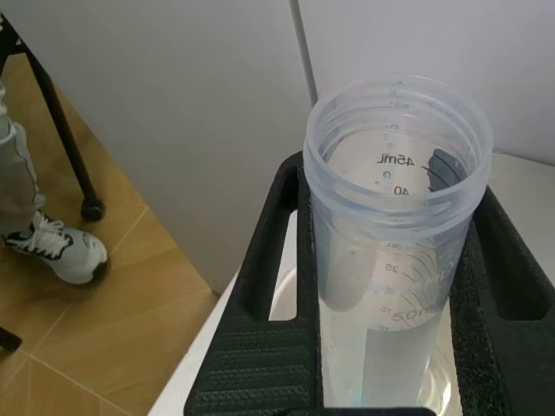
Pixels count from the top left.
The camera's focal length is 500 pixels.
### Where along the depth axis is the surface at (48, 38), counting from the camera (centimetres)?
57.9 cm

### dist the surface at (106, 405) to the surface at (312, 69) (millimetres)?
1032 mm

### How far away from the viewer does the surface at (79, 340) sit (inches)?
49.8 in

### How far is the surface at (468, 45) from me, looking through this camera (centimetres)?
26.4 cm

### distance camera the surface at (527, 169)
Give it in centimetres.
31.0 cm

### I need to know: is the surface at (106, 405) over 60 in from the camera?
nope

